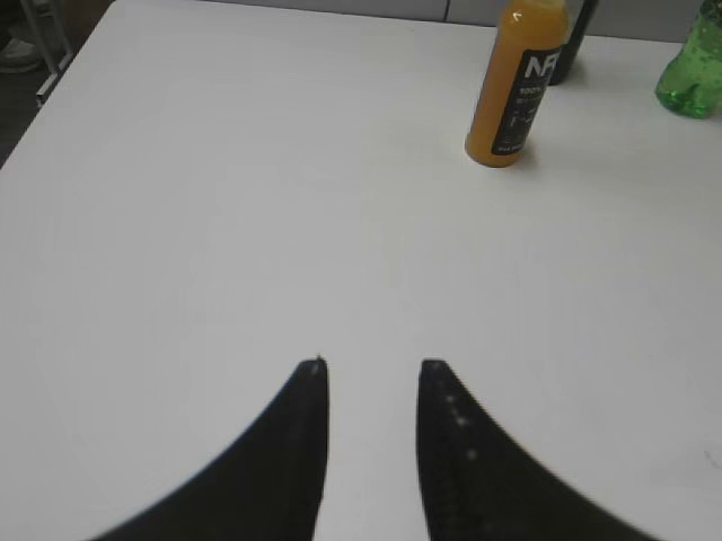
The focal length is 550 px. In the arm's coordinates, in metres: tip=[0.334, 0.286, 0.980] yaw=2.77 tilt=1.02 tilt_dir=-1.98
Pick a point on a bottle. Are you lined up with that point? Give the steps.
Bottle: at (533, 25)
Spot straight below the gripper: below the image
Gap right in the image ≈ 0.115 m
Gap up in the image ≈ 0.315 m
Image right, in the arm's axes = (cos(yaw), sin(yaw)) = (cos(2.77), sin(2.77)) = (-0.932, 0.363)
Image up, in the arm's axes = (-sin(yaw), cos(yaw)) = (-0.363, -0.932)
Move = gap right × image right + gap up × image up = 0.115 × (-0.932, 0.363) + 0.315 × (-0.363, -0.932) = (-0.222, -0.252) m
Goal = tip + move = (0.334, 0.286) + (-0.222, -0.252) = (0.112, 0.034) m
Length of the move = √((-0.222)² + (-0.252)²) = 0.336 m
Lined up (within 0.02 m)? 0.336 ≥ 0.02, so no
